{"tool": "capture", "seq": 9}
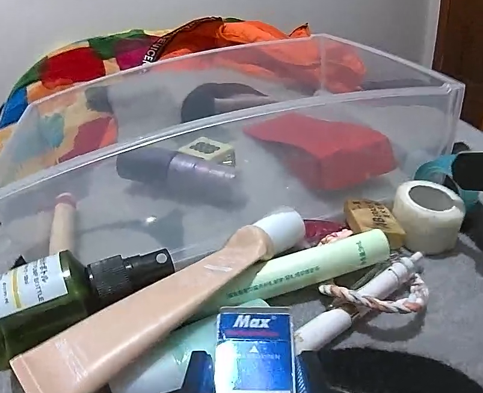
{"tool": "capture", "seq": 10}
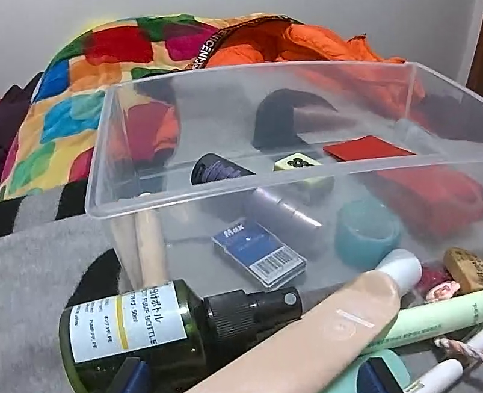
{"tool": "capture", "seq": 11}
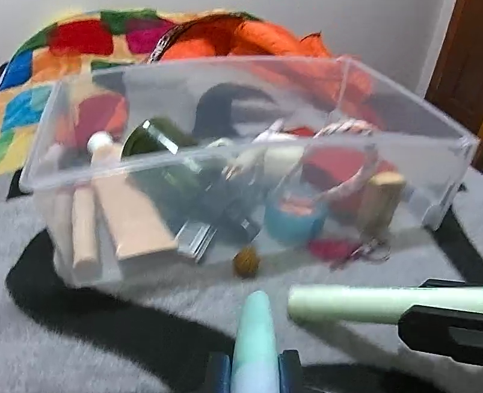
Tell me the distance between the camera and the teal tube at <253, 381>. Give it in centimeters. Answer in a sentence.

In camera coordinates, the teal tube at <253, 381> has a depth of 9.5 cm.

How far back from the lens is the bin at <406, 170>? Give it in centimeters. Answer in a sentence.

The bin at <406, 170> lies at roughly 20.4 cm from the camera.

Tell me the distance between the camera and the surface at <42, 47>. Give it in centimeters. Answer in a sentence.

The z-distance from the camera to the surface at <42, 47> is 69.7 cm.

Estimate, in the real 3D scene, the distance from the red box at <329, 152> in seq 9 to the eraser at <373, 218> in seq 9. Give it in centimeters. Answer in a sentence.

The distance of the red box at <329, 152> in seq 9 from the eraser at <373, 218> in seq 9 is about 4.1 cm.

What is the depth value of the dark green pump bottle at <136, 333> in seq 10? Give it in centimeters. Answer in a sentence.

The camera's distance to the dark green pump bottle at <136, 333> in seq 10 comes out to 11.4 cm.

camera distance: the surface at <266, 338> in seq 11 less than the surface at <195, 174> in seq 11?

yep

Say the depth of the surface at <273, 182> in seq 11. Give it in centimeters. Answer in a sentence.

The depth of the surface at <273, 182> in seq 11 is 17.9 cm.

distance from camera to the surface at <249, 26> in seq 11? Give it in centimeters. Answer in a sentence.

From the look of it, the surface at <249, 26> in seq 11 is 55.6 cm from the camera.

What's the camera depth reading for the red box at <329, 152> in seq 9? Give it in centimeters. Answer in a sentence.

From where the picture was taken, the red box at <329, 152> in seq 9 is about 18.3 cm away.

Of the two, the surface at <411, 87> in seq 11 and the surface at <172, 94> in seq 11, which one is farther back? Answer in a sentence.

Comparing how far the surface at <411, 87> in seq 11 and the surface at <172, 94> in seq 11 are from the camera, the farther is the surface at <411, 87> in seq 11.

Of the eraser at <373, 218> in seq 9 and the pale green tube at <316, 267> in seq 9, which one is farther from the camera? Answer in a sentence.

Of the two, the pale green tube at <316, 267> in seq 9 and the eraser at <373, 218> in seq 9, the farther is the eraser.

